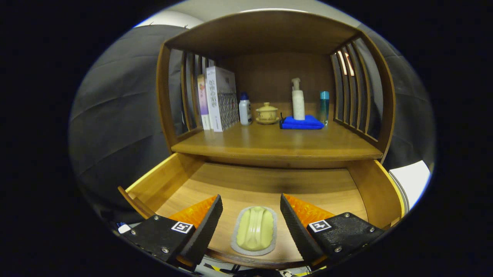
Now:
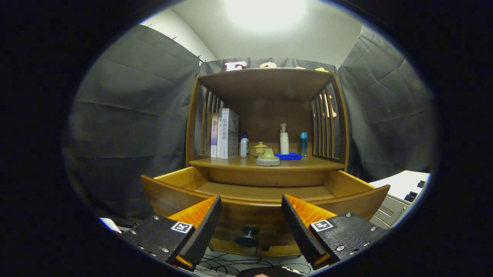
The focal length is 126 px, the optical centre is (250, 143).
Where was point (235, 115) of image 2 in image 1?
[228, 73]
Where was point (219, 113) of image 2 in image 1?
[204, 74]
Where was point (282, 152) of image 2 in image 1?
[296, 116]
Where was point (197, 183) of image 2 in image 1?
[187, 170]
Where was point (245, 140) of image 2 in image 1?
[244, 102]
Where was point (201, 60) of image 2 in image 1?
[189, 27]
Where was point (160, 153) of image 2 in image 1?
[158, 130]
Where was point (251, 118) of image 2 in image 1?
[252, 74]
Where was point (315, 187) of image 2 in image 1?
[336, 171]
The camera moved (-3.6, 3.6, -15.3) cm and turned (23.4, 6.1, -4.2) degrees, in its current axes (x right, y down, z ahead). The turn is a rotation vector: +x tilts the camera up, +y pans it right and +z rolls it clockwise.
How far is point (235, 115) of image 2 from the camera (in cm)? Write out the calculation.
Same point in image 1: (228, 73)
Lens distortion: too large to triangulate
Depth ~ 64.0 cm
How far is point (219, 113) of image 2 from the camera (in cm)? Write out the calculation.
Same point in image 1: (204, 74)
Lens distortion: too large to triangulate
Depth ~ 58.1 cm
